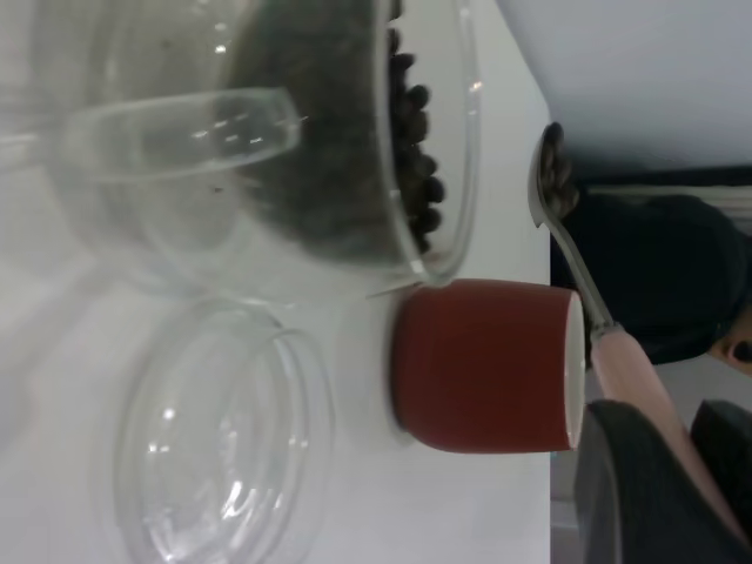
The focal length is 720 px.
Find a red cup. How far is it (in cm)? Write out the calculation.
Position in the image: (489, 353)
Opposite edges: (391, 366), (584, 366)
Apparent size = 584 - 391 = 193 px
Real size: about 10.0 cm
Depth = focal length * real size / apparent size = 720 * 10.0 / 193 = 37.3 cm
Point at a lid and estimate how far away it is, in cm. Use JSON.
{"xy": [223, 451], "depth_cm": 22.9}
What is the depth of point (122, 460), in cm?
18.8
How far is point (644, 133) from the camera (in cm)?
106.6
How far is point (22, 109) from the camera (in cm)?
15.7
